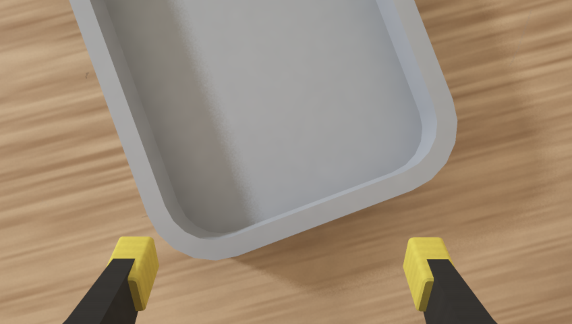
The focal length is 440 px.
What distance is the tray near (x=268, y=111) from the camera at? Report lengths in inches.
6.2 inches
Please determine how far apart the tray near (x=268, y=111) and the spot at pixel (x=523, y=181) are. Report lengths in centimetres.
9.5 centimetres
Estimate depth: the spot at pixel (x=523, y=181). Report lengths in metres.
0.158 metres
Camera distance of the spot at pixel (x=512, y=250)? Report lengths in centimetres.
15.8 centimetres
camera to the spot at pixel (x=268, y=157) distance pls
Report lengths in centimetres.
15.7 centimetres
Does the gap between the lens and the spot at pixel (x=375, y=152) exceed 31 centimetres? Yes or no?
no
